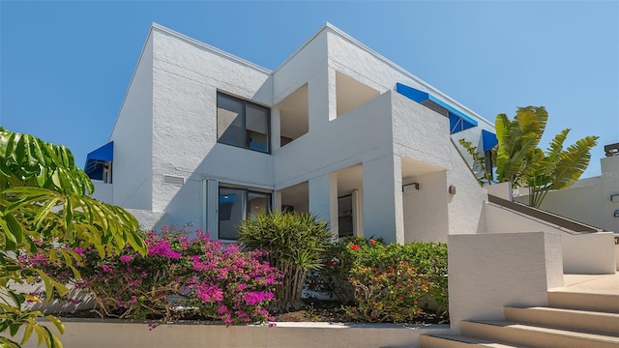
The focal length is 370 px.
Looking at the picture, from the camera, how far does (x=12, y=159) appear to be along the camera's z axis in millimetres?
2658

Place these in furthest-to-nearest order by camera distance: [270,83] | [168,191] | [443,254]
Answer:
[270,83], [168,191], [443,254]

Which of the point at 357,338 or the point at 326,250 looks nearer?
the point at 357,338

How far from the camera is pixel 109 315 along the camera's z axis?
7.80m

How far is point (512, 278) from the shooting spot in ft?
21.1

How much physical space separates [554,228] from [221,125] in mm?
11314

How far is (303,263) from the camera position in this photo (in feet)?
26.9

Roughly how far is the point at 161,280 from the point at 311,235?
10.9ft

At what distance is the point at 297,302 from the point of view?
8.67 metres

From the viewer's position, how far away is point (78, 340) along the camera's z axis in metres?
7.62

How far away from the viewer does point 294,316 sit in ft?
26.1

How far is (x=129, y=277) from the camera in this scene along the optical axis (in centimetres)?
698

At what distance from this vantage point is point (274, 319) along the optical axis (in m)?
7.77

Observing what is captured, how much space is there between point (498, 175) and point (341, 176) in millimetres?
7770

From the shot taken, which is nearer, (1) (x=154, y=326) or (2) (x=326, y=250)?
(1) (x=154, y=326)

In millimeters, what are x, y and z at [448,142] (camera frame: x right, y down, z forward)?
(4356, -987, 11750)

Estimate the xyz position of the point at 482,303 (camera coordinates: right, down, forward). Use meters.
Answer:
(3.04, 2.27, 6.59)

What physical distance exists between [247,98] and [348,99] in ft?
13.8

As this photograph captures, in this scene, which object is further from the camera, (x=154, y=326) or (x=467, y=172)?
(x=467, y=172)

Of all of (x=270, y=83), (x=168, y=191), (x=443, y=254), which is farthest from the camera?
(x=270, y=83)

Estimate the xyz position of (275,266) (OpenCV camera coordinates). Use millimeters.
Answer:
(-771, 2074, 8406)

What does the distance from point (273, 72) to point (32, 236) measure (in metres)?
13.0

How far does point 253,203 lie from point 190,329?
273 inches
